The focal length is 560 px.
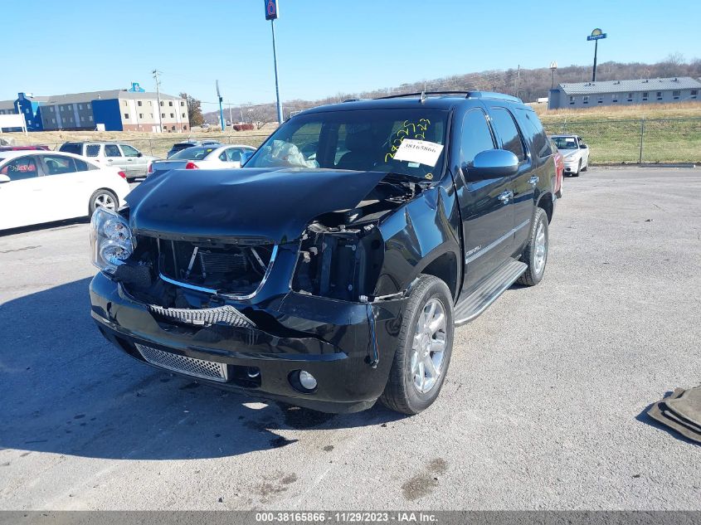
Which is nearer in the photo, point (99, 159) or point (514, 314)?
point (514, 314)

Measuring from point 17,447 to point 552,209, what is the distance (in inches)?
234

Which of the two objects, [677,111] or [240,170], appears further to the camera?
[677,111]

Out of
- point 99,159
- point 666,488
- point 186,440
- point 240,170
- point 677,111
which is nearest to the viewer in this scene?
point 666,488

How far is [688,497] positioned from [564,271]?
177 inches

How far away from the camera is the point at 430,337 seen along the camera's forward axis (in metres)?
3.54

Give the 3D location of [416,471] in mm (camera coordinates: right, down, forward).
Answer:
(349, 1114, 2969)

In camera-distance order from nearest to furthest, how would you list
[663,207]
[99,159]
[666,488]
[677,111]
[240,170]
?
[666,488] → [240,170] → [663,207] → [99,159] → [677,111]

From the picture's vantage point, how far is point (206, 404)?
373 centimetres

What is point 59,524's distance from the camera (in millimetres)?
2611

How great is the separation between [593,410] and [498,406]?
0.59m

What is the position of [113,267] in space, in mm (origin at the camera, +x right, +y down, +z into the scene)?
(-1518, 32, 3564)

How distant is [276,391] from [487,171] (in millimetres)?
2170

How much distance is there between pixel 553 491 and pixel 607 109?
69449mm

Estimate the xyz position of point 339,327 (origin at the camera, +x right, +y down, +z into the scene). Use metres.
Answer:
(-0.05, 0.32, 2.79)

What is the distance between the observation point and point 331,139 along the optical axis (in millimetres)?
4598

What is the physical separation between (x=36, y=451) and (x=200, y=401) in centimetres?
98

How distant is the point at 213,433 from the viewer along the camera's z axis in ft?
11.1

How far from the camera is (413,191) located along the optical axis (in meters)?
3.51

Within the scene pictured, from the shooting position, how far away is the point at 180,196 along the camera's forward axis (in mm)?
3422

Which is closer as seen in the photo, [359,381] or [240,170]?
[359,381]

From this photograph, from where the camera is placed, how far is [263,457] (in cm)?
313

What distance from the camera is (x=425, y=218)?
3.42 metres
